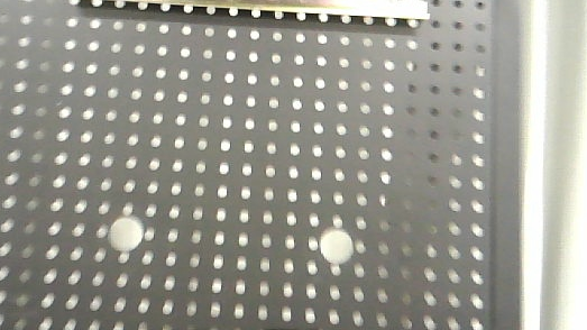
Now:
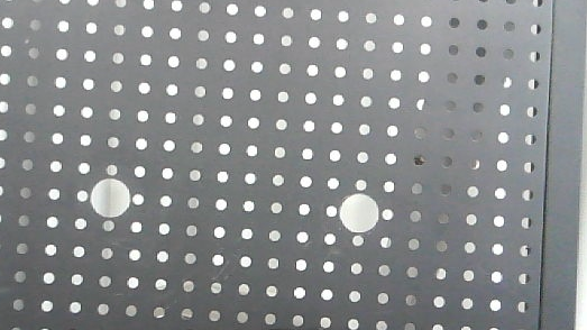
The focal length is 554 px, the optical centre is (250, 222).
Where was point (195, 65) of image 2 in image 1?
[199, 123]
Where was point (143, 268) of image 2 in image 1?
[152, 294]
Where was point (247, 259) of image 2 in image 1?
[242, 285]
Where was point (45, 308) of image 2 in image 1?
[68, 329]
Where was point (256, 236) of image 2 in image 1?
[249, 265]
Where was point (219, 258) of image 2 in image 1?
[218, 285]
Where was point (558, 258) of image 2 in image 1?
[506, 284]
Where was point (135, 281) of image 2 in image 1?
[145, 305]
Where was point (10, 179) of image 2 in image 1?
[42, 217]
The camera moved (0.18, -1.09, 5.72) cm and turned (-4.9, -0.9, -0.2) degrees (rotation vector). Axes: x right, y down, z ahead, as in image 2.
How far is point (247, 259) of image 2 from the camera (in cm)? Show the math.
In image 1: (242, 285)
Lens distortion: small
Corrected for the turn = (242, 285) rotated by (4.9, 0.9, 0.2) degrees = (251, 237)
Parallax in y = 237 - 259 = -22 px
Pixels from centre = 237 - 222 = 15 px
Depth = (focal length * move down - pixels from centre * move ahead) / parallax = (554 * (-1.09) - 15 * 5.72) / (-22) = (-603.86 - 85.8) / (-22) = -689.66 / (-22) = 31.3 cm
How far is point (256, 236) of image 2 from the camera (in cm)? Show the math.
In image 1: (249, 265)
Lens distortion: small
Corrected for the turn = (249, 265) rotated by (4.9, 0.9, 0.2) degrees = (258, 218)
Parallax in y = 218 - 236 = -18 px
Pixels from centre = 218 - 222 = -4 px
Depth = (focal length * move down - pixels from centre * move ahead) / parallax = (554 * (-1.09) - (-4) * 5.72) / (-18) = (-603.86 - (-22.88)) / (-18) = -580.98 / (-18) = 32.3 cm
